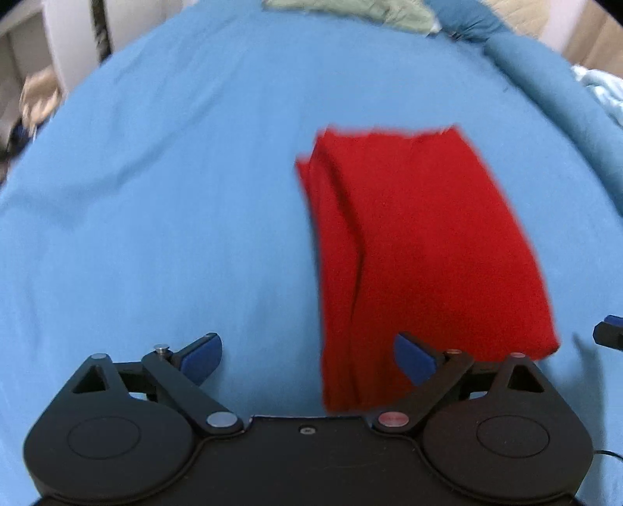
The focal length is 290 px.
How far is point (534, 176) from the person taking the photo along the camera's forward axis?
349 mm

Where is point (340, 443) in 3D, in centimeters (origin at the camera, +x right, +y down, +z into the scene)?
(0.7, 3.7, 5.4)

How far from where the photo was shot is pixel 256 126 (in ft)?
0.93

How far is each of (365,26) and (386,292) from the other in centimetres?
88.3

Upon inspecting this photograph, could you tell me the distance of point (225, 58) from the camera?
37.7 centimetres

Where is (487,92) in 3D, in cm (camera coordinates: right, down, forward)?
(43.9, -44.4, 51.7)

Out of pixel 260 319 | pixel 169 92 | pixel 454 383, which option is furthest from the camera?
pixel 169 92

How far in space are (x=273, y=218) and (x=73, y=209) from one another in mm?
187

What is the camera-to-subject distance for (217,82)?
32.9cm

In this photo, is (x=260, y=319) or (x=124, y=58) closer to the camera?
(x=260, y=319)

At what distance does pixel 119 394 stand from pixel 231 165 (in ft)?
0.76

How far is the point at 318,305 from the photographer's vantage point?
195 millimetres

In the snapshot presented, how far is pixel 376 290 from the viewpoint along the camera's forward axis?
0.613ft

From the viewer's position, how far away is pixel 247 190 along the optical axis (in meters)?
0.24

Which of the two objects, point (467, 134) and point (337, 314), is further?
point (467, 134)

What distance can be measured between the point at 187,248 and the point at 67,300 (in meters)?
0.11

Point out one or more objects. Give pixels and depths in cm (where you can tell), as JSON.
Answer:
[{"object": "folded red garment", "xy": [421, 249]}, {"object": "rolled blue duvet", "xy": [564, 97]}, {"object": "blue bedsheet", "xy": [155, 194], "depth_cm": 22.2}]

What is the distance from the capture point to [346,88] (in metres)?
0.36
